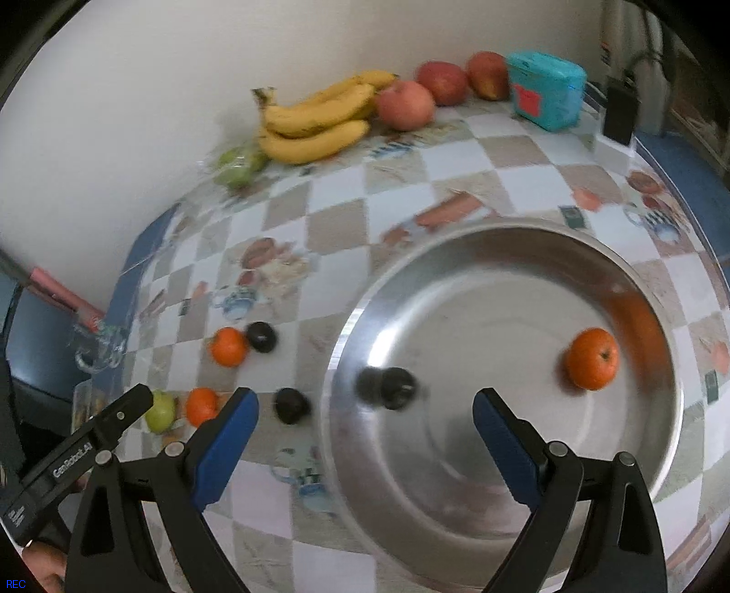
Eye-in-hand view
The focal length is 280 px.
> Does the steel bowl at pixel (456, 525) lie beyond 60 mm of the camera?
Yes.
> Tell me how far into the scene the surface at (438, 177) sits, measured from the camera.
245 mm.
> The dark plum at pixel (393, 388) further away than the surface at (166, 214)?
No.
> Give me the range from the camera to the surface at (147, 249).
499 mm.
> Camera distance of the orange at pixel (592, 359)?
117 mm.
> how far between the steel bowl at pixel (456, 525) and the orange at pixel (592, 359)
128 mm.
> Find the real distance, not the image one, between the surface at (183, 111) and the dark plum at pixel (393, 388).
593 mm.
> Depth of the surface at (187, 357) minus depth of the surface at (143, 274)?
-168 mm.
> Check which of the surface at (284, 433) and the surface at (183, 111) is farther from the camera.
The surface at (183, 111).
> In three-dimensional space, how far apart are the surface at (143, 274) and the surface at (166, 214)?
194 mm.
